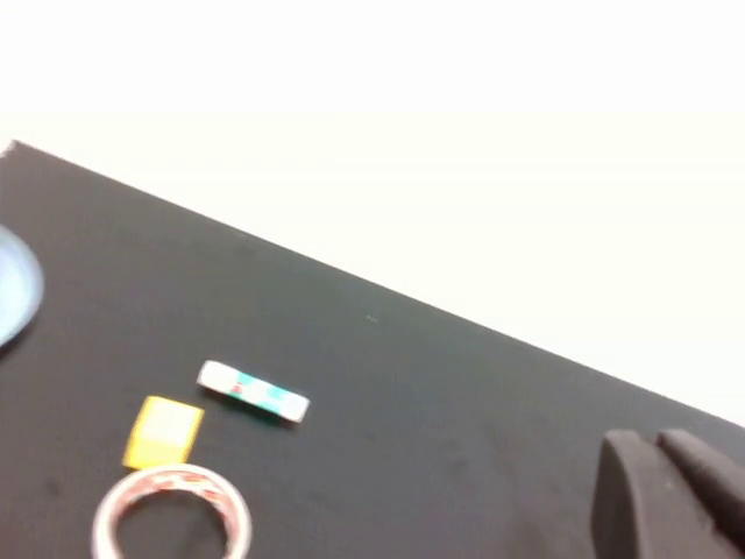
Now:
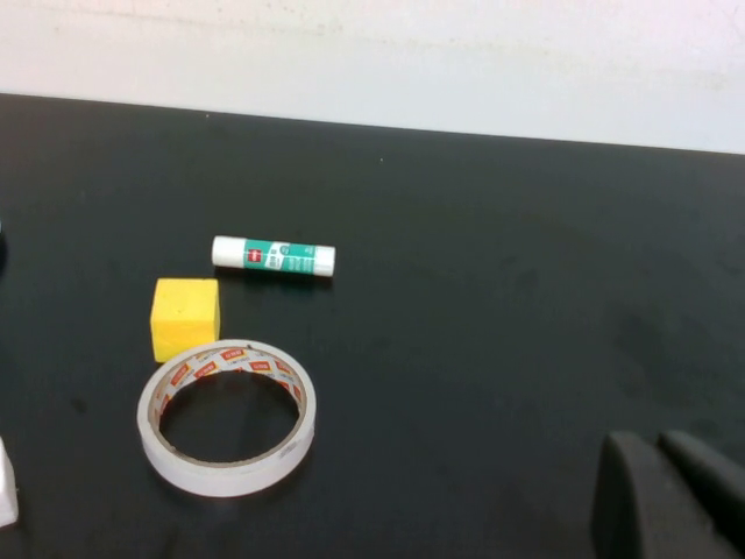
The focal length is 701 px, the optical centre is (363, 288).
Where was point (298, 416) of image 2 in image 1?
[226, 550]
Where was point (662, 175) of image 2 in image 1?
[604, 403]
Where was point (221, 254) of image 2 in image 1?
[210, 377]
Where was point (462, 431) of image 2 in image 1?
out of view
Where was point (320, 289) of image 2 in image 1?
[283, 431]
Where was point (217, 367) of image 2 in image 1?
[174, 485]
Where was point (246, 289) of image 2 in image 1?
[221, 414]
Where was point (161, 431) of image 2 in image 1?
[112, 531]
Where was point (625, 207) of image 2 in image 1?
[563, 425]
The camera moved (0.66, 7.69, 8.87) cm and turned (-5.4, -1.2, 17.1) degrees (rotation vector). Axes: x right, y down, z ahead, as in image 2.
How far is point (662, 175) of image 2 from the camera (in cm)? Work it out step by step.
Same point in image 1: (604, 403)
Lens distortion: small
With the camera's turn undone = (604, 403) rotated by (5.4, 1.2, -17.1) degrees = (632, 260)
Shift in y = 260 − 175 = 85 px
Pixels from centre = 260 − 288 = -28 px
Depth = (focal length × move down − pixels from centre × move ahead) ÷ shift = (701 × 7.69 − (-28) × 8.87) ÷ 85 = (5390.69 − (-248.36)) ÷ 85 = 5639.05 ÷ 85 = 66.3 cm
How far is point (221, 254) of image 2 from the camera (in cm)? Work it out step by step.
Same point in image 1: (210, 377)
Lens distortion: small
With the camera's turn undone = (210, 377) rotated by (5.4, 1.2, -17.1) degrees = (249, 349)
Shift in y = 349 − 254 = 95 px
Pixels from centre = 349 − 288 = 61 px
Depth = (focal length × move down − pixels from centre × move ahead) ÷ shift = (701 × 7.69 − 61 × 8.87) ÷ 95 = (5390.69 − 541.07) ÷ 95 = 4849.62 ÷ 95 = 51.0 cm
